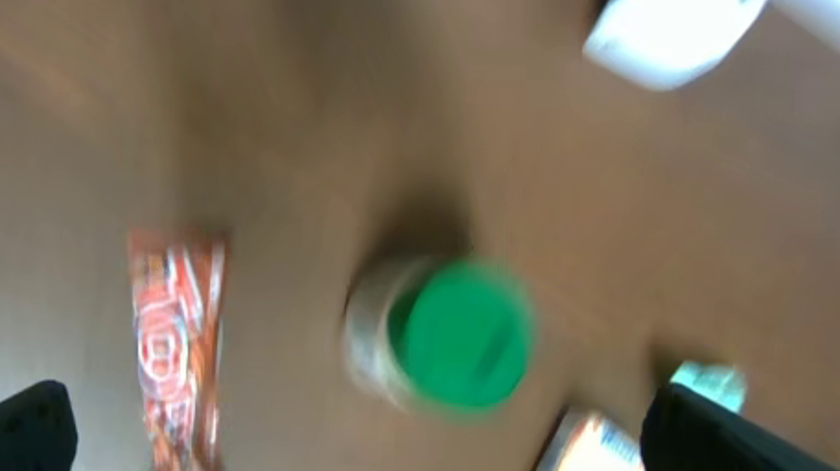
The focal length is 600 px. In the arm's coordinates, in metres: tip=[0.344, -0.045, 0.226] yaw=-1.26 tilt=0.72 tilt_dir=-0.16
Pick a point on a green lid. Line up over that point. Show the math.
Green lid: pixel (463, 322)
Going straight down, the gripper lands at: (188, 342)
Error right in the image ≈ 0.112 m
Error up in the image ≈ 0.011 m
Image right, in the arm's axes = (cos(yaw), sin(yaw)) = (cos(-1.26), sin(-1.26)) = (0.306, -0.952)
Image up, in the arm's axes = (-sin(yaw), cos(yaw)) = (0.952, 0.306)
Move = error right * image right + error up * image up = 0.112 * (0.306, -0.952) + 0.011 * (0.952, 0.306) = (0.045, -0.103) m
Target = tip + move = (0.344, -0.045) + (0.045, -0.103) = (0.389, -0.148) m
Length of the move = sqrt(0.045^2 + (-0.103)^2) = 0.112 m
Lined up before moving (within 0.02 m)? 0.112 >= 0.02, so no
